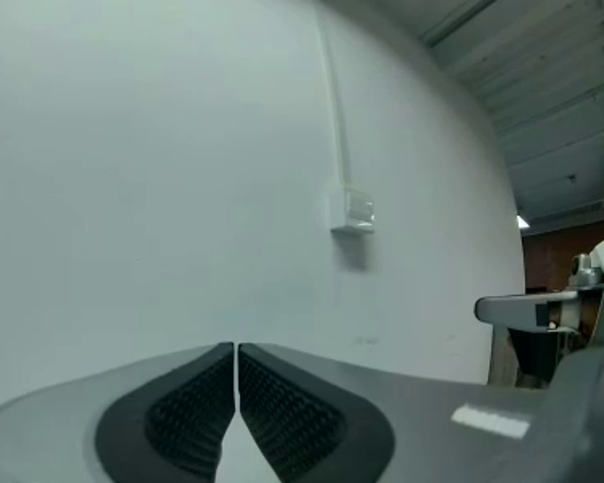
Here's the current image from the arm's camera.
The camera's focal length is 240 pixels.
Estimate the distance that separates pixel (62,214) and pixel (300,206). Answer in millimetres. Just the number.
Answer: 401
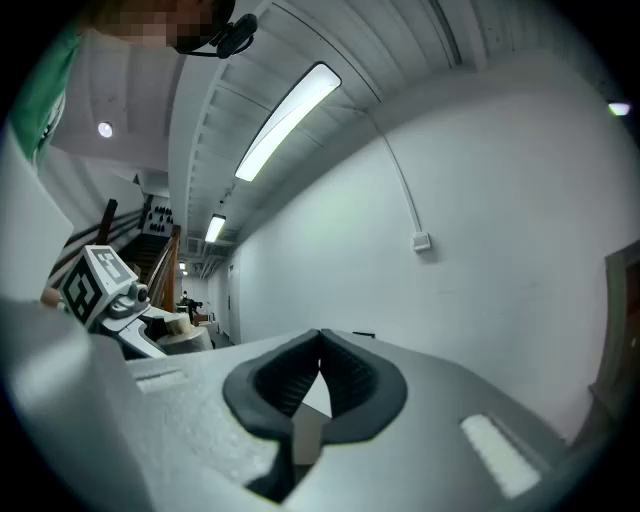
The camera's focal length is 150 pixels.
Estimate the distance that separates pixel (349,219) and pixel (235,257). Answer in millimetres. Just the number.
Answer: 2813
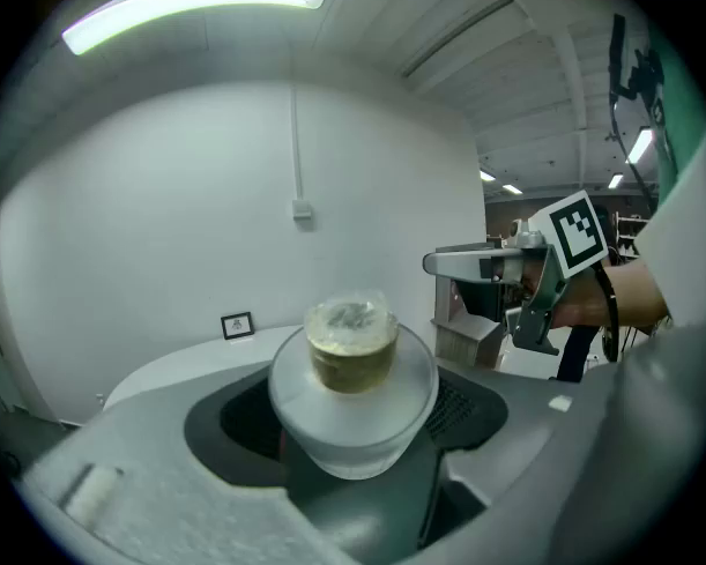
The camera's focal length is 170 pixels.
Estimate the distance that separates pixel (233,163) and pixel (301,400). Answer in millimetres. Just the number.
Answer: 1030
